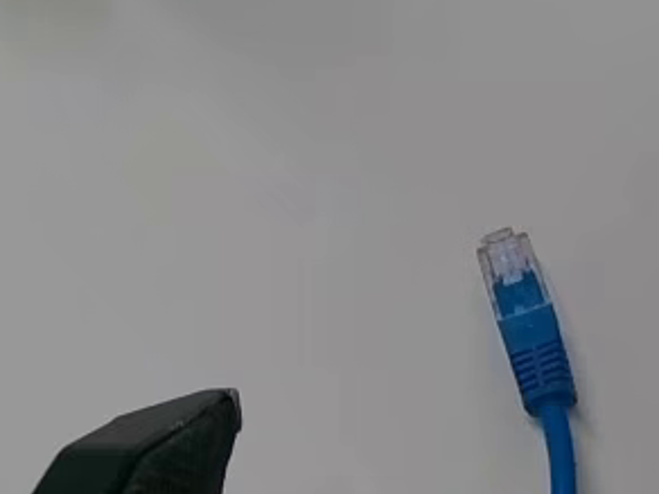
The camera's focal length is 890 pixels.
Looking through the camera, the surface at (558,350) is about one hundred sixty-one millimetres away.
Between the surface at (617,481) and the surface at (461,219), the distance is sixty-nine millimetres.
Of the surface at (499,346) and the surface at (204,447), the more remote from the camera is the surface at (499,346).
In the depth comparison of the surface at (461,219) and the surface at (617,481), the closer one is the surface at (617,481).
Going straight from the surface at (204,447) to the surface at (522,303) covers ninety-three millimetres.
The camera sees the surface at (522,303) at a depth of one hundred sixty-nine millimetres.
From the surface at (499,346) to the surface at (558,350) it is sixteen millimetres.
